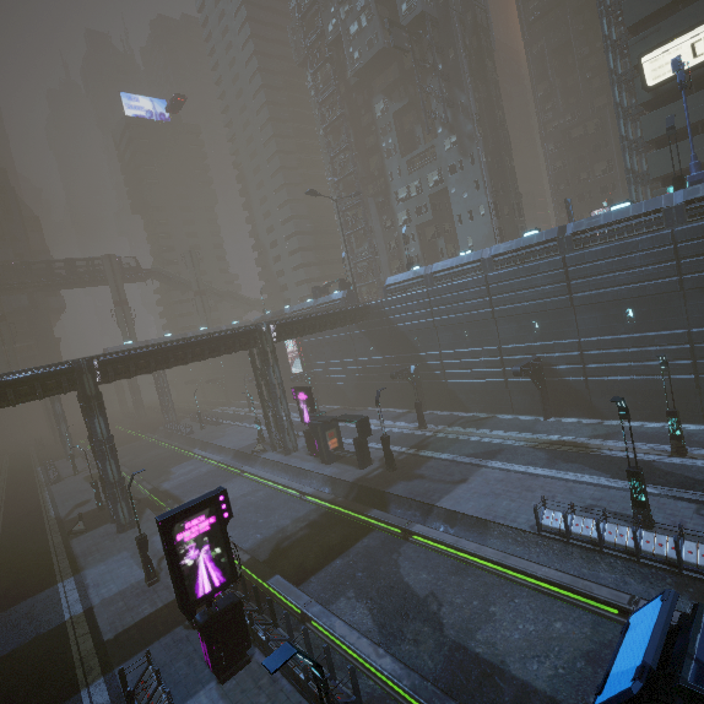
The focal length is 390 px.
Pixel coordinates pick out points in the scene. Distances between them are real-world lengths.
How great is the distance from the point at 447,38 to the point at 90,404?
51624 millimetres

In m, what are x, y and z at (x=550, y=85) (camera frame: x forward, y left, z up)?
(59.24, -30.14, 40.68)

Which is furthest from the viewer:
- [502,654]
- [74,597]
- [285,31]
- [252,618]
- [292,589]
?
[285,31]

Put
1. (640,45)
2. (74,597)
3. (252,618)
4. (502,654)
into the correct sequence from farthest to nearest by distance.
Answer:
1. (640,45)
2. (74,597)
3. (252,618)
4. (502,654)

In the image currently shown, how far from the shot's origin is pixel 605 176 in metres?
55.4

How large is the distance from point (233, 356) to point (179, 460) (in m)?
27.7

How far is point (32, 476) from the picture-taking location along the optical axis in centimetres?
4881

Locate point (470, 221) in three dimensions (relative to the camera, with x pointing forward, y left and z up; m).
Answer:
(47.16, -14.24, 15.79)

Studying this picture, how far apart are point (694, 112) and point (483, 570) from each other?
36.0 meters

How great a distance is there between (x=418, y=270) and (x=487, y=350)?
33.5 ft

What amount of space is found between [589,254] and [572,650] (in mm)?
22705

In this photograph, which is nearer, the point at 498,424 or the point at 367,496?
the point at 367,496

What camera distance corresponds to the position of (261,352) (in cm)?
3479

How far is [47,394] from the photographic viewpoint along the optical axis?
24.4 meters

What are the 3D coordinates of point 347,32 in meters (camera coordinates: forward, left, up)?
(50.34, 0.58, 41.88)

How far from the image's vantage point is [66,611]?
19.2 metres

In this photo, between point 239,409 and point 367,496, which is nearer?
point 367,496

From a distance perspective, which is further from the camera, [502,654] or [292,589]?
[292,589]

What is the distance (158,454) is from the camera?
166 feet

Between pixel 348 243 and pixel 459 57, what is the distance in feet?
85.9

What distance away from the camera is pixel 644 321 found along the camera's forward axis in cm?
2525

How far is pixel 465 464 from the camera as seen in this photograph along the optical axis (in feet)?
85.1

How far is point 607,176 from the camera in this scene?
2182 inches
